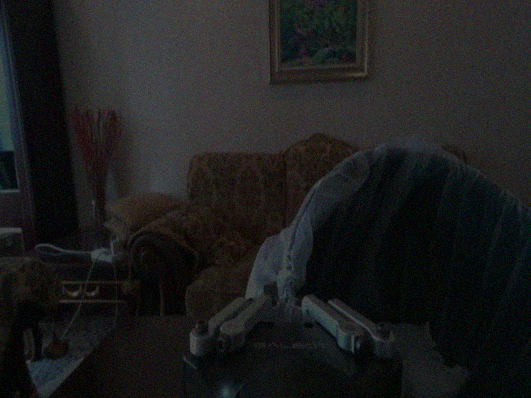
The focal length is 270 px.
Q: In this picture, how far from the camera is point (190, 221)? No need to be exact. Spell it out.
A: Five feet
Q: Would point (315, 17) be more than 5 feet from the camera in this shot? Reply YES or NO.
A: YES
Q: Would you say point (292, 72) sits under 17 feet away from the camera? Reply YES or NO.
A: YES
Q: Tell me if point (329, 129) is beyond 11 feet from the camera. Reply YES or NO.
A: NO
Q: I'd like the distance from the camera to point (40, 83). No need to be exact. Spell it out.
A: Seven feet
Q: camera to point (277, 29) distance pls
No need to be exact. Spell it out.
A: Seven feet
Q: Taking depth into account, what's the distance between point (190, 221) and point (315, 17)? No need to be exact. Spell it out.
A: Five feet
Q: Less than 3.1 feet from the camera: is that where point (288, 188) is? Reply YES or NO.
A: NO
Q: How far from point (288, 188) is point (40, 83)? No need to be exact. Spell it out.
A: Seven feet
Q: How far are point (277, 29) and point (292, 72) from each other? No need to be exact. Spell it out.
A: One foot
